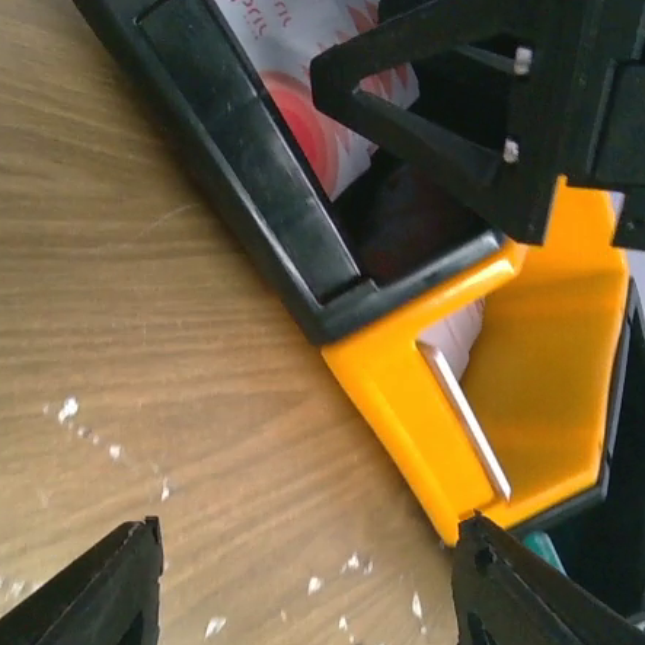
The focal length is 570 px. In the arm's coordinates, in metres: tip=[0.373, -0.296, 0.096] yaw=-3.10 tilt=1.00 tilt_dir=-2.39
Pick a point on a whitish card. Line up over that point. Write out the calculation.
Whitish card: pixel (463, 417)
Spot straight below the gripper: (69, 514)
Error right in the picture ≈ 0.124 m
Error up in the picture ≈ 0.025 m
Picture right, in the arm's axes = (cos(yaw), sin(yaw)) = (cos(-3.10), sin(-3.10)) = (-0.999, -0.042)
Picture up, in the arm's axes = (-sin(yaw), cos(yaw)) = (0.042, -0.999)
Move = error right × picture right + error up × picture up = 0.124 × (-0.999, -0.042) + 0.025 × (0.042, -0.999) = (-0.123, -0.030) m
Target = tip + move = (0.373, -0.296) + (-0.123, -0.030) = (0.250, -0.326) m
Length of the move = √((-0.123)² + (-0.030)²) = 0.127 m
Lined up before the move (within 0.02 m)? 0.127 ≥ 0.02, so no
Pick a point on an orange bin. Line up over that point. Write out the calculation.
Orange bin: pixel (552, 360)
Spot straight below the gripper: (69, 514)
Error right in the picture ≈ 0.218 m
Error up in the picture ≈ 0.053 m
Picture right, in the arm's axes = (cos(yaw), sin(yaw)) = (cos(-3.10), sin(-3.10)) = (-0.999, -0.042)
Picture up, in the arm's axes = (-sin(yaw), cos(yaw)) = (0.042, -0.999)
Move = error right × picture right + error up × picture up = 0.218 × (-0.999, -0.042) + 0.053 × (0.042, -0.999) = (-0.216, -0.062) m
Target = tip + move = (0.373, -0.296) + (-0.216, -0.062) = (0.157, -0.358) m
Length of the move = √((-0.216)² + (-0.062)²) = 0.225 m
Lined up before the move (within 0.02 m)? 0.225 ≥ 0.02, so no
